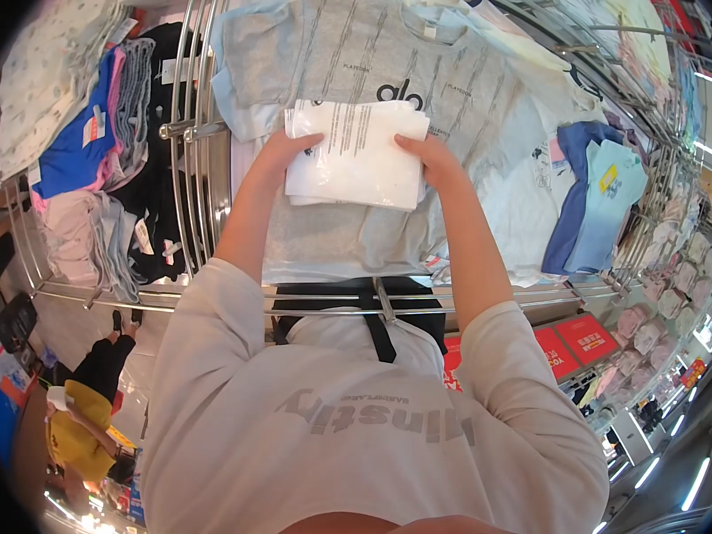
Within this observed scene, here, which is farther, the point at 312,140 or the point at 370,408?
the point at 312,140

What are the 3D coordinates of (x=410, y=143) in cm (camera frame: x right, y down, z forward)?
(8.8, -20.3, 41.0)

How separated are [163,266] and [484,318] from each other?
58.2 centimetres

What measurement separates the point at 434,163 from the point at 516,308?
264mm

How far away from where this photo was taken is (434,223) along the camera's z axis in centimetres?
57.3

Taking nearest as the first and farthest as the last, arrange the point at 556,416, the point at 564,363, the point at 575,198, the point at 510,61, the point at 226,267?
the point at 556,416 → the point at 226,267 → the point at 510,61 → the point at 575,198 → the point at 564,363

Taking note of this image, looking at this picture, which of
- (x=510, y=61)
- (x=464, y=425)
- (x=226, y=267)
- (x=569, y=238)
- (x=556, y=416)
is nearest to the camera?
(x=556, y=416)

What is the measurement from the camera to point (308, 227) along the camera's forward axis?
57.5cm

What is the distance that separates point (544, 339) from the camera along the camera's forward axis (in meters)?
1.765

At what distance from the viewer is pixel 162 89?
314 mm

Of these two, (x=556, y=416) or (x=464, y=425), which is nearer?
(x=556, y=416)

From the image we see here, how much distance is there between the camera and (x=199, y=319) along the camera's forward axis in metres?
0.300

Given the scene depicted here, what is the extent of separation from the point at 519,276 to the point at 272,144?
2.491 ft

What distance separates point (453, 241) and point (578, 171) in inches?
20.25

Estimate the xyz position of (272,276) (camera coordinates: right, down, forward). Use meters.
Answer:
(-0.201, 0.024, 0.637)

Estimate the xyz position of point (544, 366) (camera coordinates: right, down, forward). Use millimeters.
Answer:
(228, 124, 258)

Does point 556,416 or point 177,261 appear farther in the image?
point 177,261

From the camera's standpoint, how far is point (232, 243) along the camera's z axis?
1.150 feet

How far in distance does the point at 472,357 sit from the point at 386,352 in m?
0.173

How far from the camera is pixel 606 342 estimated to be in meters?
1.758

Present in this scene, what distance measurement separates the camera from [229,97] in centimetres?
38.1

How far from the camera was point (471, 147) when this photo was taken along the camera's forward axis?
0.478 metres

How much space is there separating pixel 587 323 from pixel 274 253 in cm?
285.2
